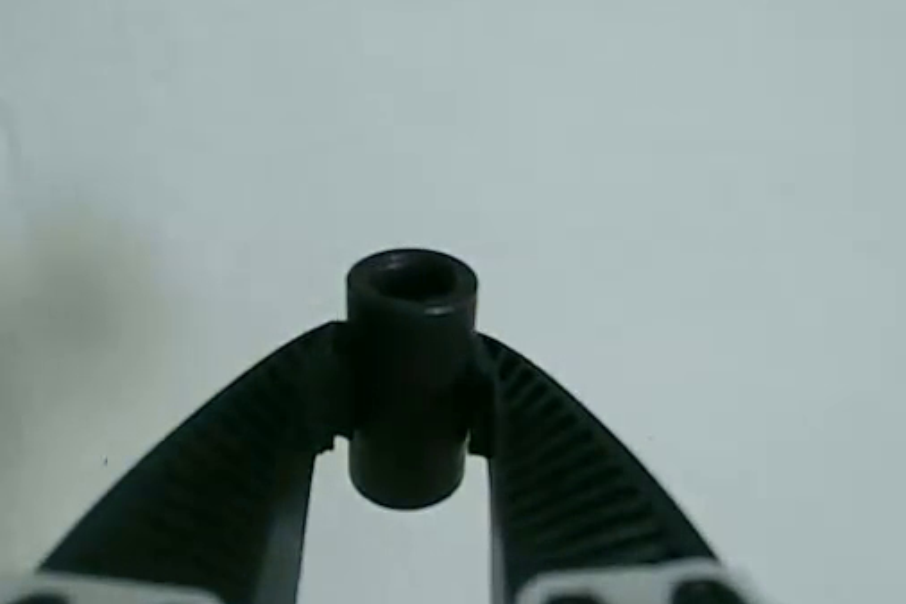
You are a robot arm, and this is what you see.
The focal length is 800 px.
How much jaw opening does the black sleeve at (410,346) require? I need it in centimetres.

roughly 2.1cm

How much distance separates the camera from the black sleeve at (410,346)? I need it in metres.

0.119m from the camera.

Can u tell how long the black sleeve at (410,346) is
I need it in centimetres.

About 4.3cm.

